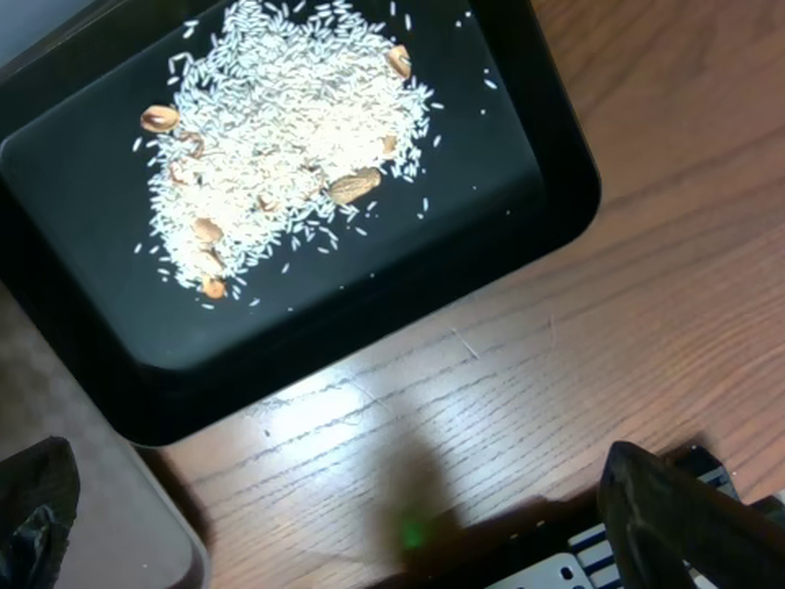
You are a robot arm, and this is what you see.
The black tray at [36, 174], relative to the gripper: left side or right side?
left
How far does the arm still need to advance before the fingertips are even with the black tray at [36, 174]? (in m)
0.204
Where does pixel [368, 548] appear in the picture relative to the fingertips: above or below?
below
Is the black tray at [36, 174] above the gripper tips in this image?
yes
